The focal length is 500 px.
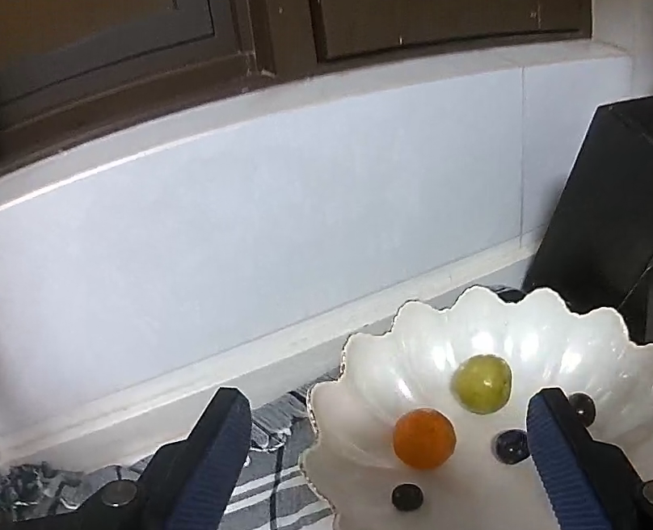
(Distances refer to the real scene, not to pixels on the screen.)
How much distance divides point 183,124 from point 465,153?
0.25 m

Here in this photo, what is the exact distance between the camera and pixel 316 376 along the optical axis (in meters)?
0.46

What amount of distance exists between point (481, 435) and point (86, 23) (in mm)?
509

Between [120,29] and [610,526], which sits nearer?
[610,526]

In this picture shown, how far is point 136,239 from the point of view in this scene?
35.5 centimetres

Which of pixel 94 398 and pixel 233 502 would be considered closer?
pixel 233 502

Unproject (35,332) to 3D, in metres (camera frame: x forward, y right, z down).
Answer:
(0.350, -0.237, 0.053)

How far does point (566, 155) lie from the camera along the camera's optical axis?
0.49m

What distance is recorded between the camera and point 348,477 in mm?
327

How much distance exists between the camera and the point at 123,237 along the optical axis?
1.150 ft

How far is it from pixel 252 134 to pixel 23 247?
0.631ft

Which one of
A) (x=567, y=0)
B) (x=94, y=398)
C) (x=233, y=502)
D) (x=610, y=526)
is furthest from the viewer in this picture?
(x=567, y=0)

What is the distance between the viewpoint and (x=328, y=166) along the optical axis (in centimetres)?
39.1

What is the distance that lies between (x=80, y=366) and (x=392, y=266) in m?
0.30

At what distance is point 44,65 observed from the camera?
0.39 metres

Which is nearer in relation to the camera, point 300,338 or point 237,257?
point 237,257

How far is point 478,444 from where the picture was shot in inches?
14.13

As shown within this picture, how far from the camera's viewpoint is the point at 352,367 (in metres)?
0.39

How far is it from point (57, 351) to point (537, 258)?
1.485ft

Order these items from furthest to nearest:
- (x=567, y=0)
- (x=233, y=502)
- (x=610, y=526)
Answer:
(x=567, y=0) → (x=233, y=502) → (x=610, y=526)

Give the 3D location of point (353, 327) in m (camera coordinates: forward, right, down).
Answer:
(0.456, 0.025, 0.058)

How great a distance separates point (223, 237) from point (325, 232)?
87mm

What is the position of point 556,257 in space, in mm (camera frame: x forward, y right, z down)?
(436, 217, -8)
